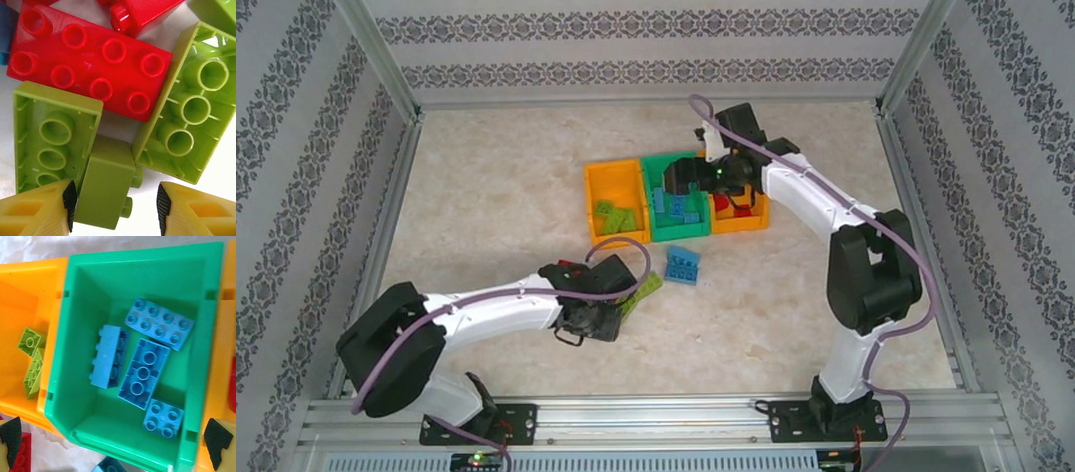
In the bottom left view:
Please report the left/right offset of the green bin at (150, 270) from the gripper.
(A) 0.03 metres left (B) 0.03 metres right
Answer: B
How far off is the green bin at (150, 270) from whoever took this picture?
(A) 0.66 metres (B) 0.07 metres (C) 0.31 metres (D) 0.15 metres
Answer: D
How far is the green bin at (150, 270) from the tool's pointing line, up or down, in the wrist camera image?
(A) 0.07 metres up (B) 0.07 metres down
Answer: A
